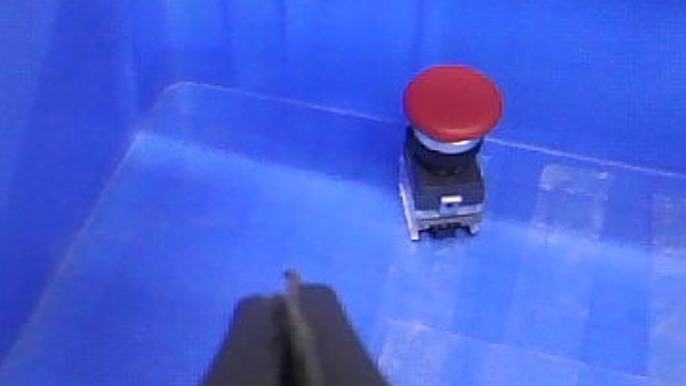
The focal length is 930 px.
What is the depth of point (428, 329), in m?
0.366
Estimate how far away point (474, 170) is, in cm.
37.3
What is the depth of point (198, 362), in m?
0.360
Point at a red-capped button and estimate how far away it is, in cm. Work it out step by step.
Position in the image: (451, 103)
Edge pixels: (403, 103), (502, 103)
Size in the image = 502 - 403 = 99 px
Real size ≈ 3.7 cm
Distance = focal length * real size / size in the image = 930 * 3.7 / 99 = 34.8 cm
